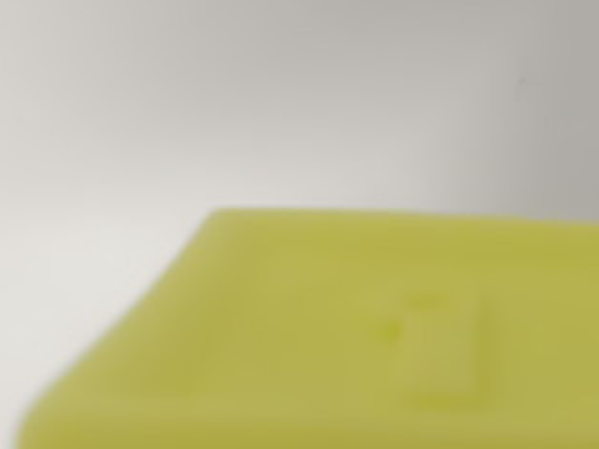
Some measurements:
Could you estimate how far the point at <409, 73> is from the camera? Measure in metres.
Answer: ~0.172 m.
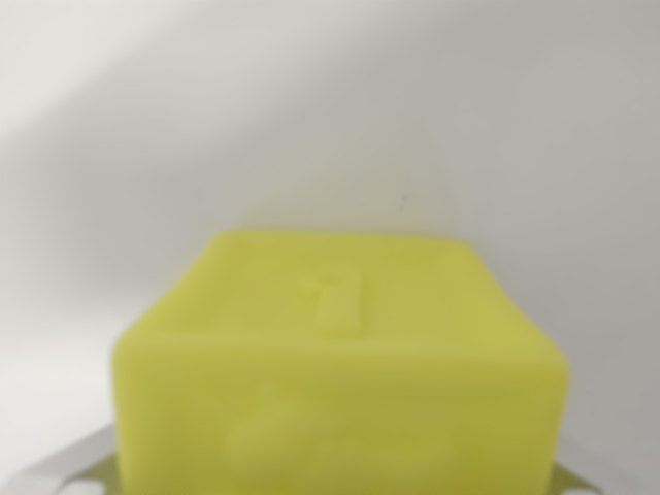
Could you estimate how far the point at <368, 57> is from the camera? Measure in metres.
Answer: ~0.101 m.
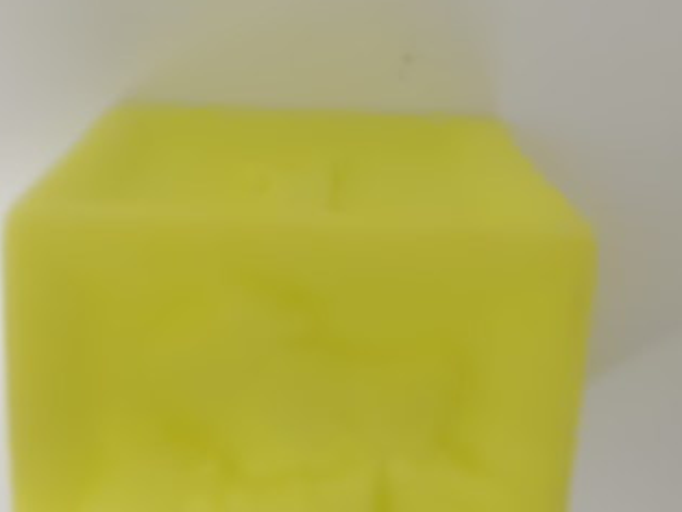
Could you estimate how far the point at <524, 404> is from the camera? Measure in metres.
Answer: ~0.103 m.
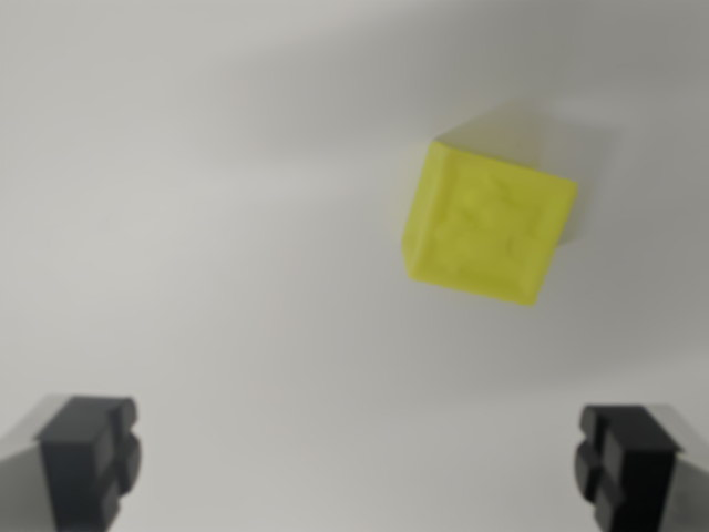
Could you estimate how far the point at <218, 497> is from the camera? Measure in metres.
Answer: ~0.324 m.
